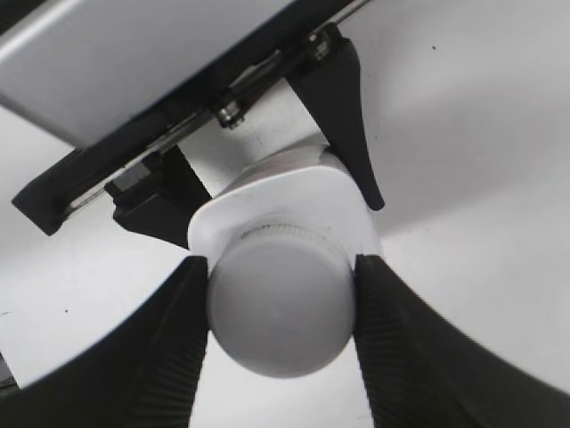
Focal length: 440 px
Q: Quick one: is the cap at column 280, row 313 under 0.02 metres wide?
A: no
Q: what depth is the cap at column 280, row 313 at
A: 98 millimetres
